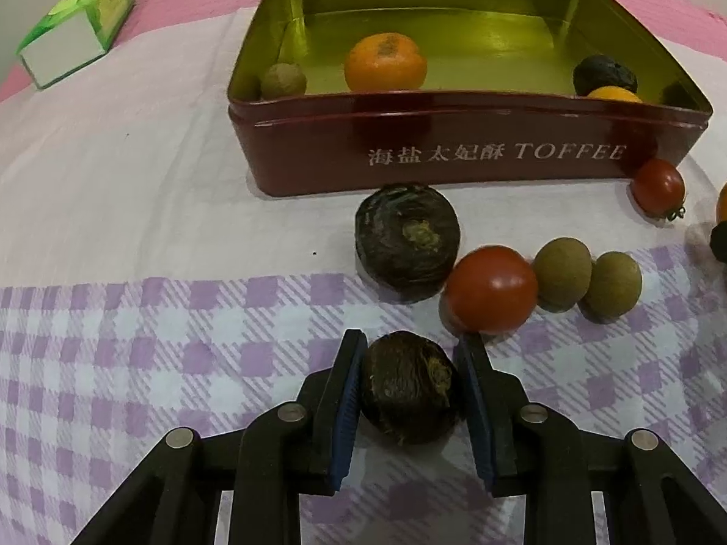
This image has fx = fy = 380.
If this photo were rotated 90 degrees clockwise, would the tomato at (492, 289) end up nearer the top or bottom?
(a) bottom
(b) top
(a)
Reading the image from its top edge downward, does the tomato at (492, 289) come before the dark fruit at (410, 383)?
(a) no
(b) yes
(b)
